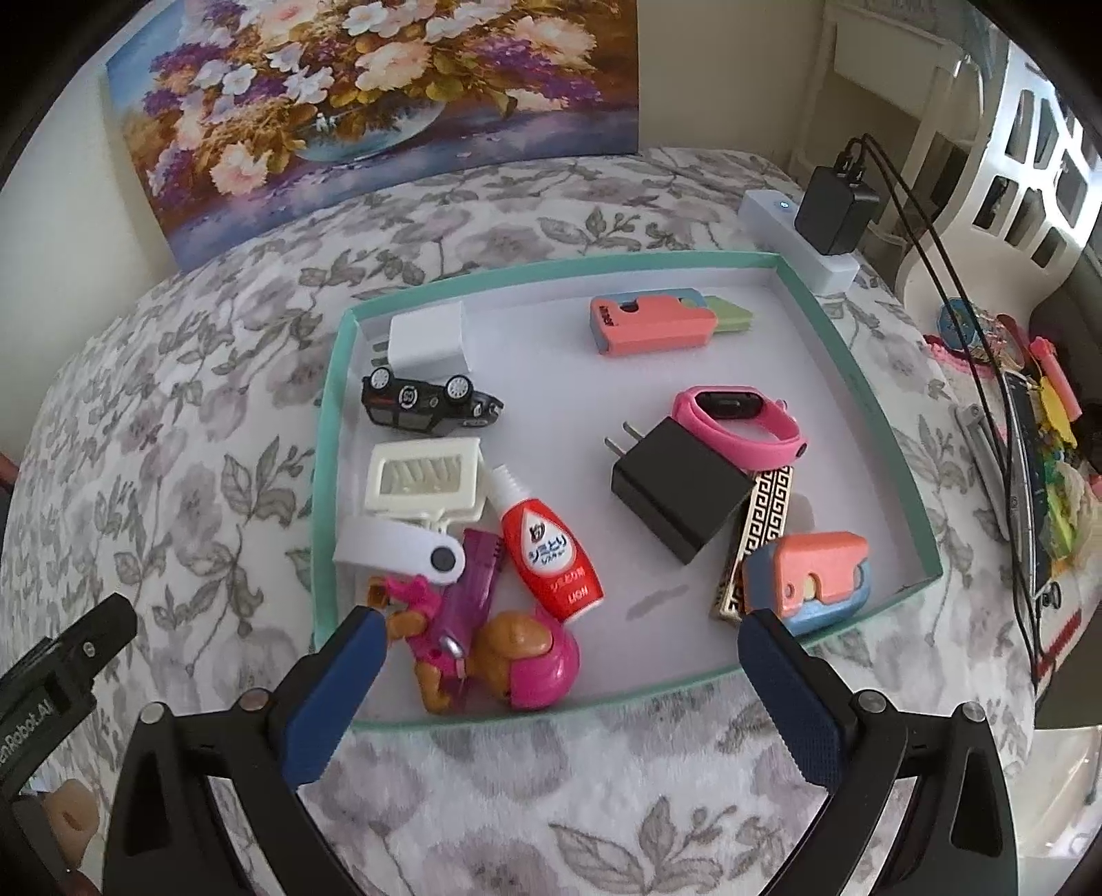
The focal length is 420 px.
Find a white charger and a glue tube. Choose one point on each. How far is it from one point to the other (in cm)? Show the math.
White charger: at (426, 337), depth ≈ 20.8 cm
Glue tube: at (552, 564), depth ≈ 16.5 cm
Gap in the image plane ≈ 12.9 cm
Depth gap = 20.8 − 16.5 = 4.3 cm
Straight-line distance = √(gap in the image plane² + depth gap²) = √(12.9² + 4.3²) = 13.6 cm
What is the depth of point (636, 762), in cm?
15.0
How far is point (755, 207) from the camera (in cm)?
27.5
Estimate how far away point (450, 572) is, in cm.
15.0
